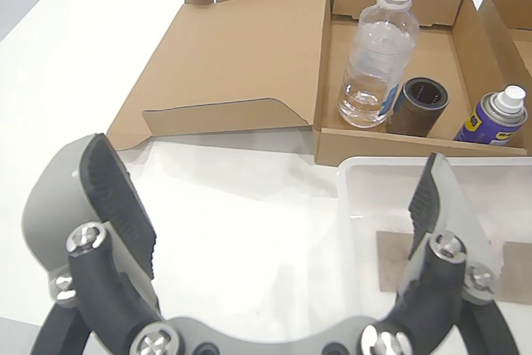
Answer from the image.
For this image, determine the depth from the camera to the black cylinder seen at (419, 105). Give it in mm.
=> 329 mm.
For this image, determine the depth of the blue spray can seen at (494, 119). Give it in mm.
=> 288 mm.
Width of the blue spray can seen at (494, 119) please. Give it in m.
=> 0.045 m.
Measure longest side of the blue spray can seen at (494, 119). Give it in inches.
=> 2.5 in.
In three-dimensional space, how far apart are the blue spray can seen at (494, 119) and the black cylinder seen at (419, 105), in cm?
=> 7.0 cm.
